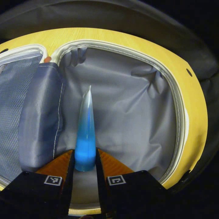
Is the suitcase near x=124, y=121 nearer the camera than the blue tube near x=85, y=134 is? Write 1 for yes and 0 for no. 0
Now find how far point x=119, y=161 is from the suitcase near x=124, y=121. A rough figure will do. approximately 74 mm
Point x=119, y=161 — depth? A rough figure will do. approximately 104 mm
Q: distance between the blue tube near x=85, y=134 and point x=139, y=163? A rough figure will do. approximately 121 mm
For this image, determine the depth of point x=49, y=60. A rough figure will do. approximately 89 mm
